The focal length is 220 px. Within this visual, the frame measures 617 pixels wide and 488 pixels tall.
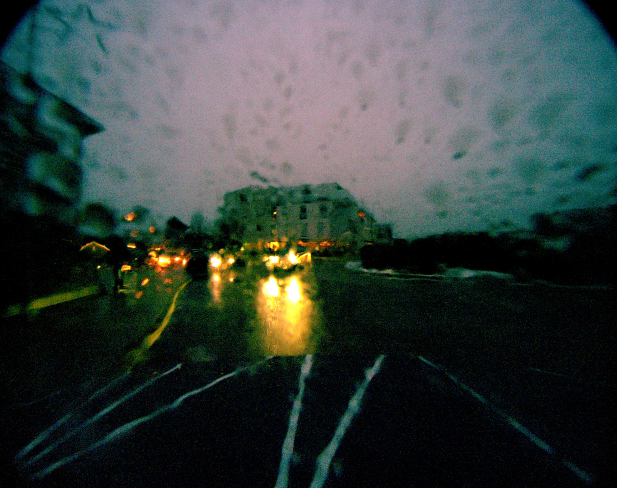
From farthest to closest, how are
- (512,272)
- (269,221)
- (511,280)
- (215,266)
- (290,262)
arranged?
(269,221) → (215,266) → (290,262) → (512,272) → (511,280)

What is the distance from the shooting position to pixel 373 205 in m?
57.1

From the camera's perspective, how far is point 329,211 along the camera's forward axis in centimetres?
3567

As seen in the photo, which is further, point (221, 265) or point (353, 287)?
point (221, 265)

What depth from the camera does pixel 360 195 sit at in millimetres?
56669

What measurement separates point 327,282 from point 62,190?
8438 millimetres

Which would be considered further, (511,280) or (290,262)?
(290,262)

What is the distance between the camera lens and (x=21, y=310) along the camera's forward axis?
4064mm

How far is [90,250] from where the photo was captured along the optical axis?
612cm

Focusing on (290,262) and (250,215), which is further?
(250,215)

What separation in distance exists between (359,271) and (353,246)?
26.8 metres

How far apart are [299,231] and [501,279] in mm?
31532

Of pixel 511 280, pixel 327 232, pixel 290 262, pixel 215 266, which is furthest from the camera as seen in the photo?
pixel 327 232

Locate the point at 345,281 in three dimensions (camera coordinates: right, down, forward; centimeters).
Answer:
(160, 155, 956)

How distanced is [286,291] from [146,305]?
4.23 meters

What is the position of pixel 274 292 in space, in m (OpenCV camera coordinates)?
(-1.28, 1.68, 7.98)

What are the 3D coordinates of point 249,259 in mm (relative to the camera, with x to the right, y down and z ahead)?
(-8719, 1828, 31364)

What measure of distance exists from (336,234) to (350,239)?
2.34 metres

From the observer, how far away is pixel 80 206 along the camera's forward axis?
10.4 metres

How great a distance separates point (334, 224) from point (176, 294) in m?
29.5

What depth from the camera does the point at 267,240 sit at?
4077 centimetres

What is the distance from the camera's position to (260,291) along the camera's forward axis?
834cm

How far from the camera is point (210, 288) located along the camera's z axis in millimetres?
9072
